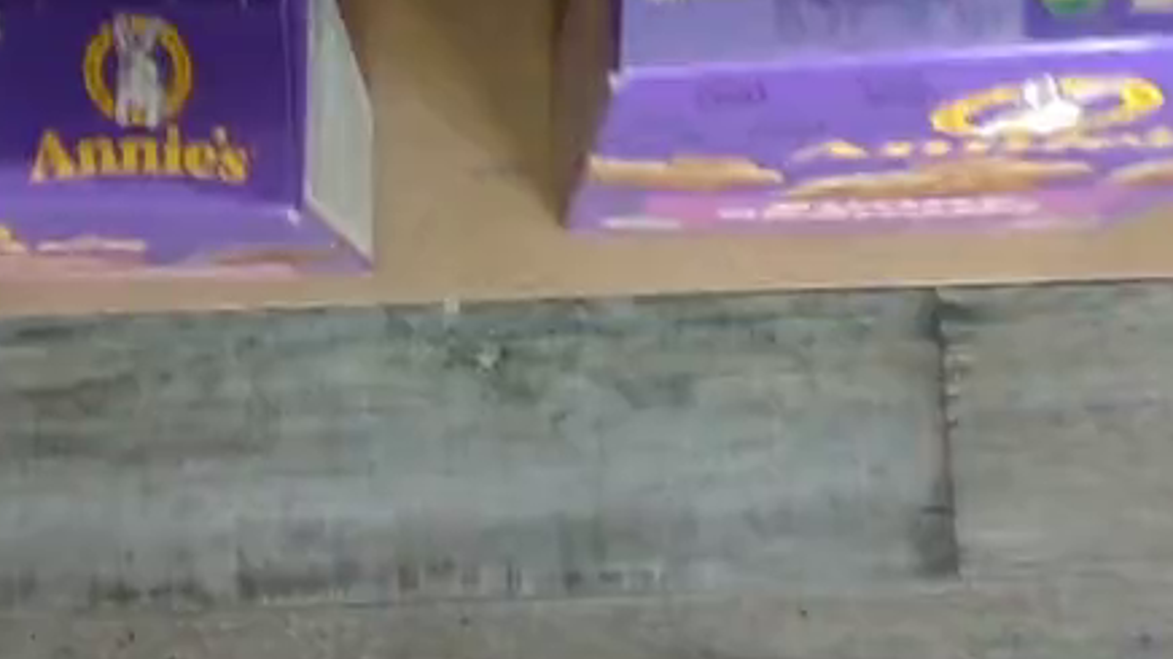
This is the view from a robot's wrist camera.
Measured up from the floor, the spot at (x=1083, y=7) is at 0.270 meters.
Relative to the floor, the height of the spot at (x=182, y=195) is 0.271 meters.
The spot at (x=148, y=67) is 0.273 meters above the floor.
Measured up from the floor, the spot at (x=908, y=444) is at 0.000 meters.
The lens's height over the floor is 0.500 meters.
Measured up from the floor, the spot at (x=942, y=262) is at 0.068 meters.
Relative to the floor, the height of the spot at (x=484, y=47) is 0.073 meters.
